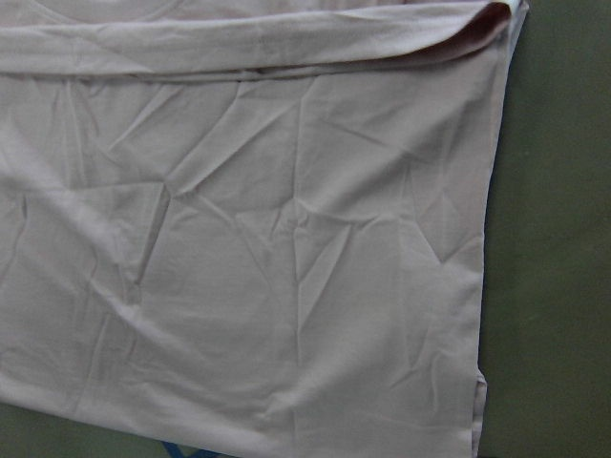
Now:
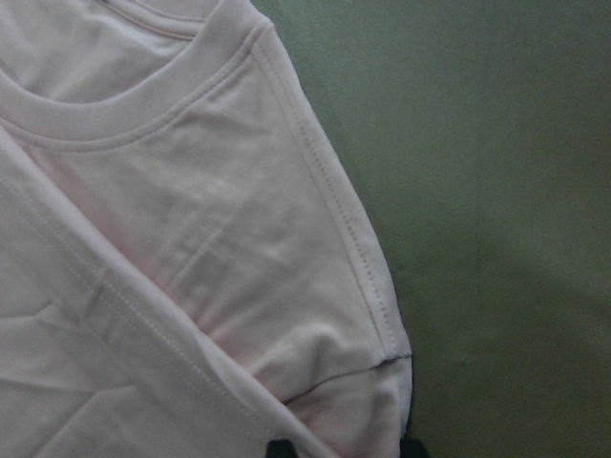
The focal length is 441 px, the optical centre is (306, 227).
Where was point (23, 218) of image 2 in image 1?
out of view
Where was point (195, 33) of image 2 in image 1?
out of view
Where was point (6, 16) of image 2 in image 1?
out of view
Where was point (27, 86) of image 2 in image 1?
out of view
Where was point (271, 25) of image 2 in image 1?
out of view
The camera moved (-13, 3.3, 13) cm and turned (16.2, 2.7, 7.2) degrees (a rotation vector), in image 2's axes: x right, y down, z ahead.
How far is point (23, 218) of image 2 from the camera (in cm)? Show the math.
In image 1: out of view, so can't triangulate
Depth ≈ 18.2 cm
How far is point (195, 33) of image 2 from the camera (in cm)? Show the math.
In image 1: out of view, so can't triangulate
Depth ≈ 18.0 cm
